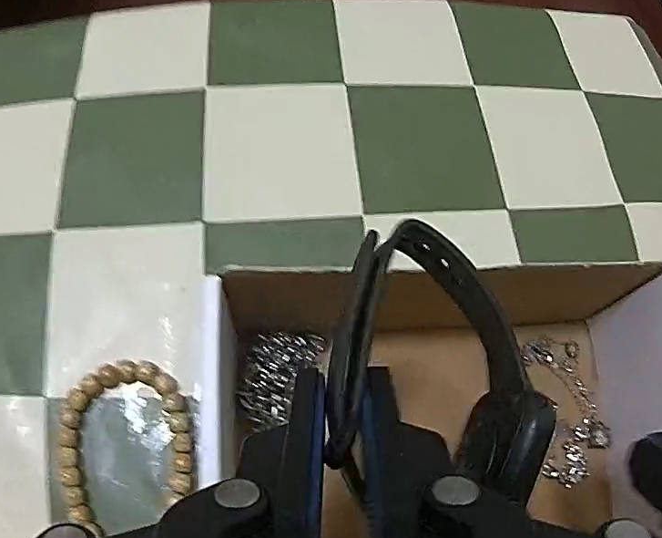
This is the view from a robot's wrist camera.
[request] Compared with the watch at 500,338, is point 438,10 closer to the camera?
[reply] No.
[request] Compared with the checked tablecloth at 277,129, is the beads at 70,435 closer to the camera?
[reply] Yes.
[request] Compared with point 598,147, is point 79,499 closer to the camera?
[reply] Yes.
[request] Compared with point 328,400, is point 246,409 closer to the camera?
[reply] No.
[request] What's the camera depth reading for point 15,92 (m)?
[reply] 0.28
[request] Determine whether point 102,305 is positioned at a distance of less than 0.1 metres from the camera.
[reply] No.
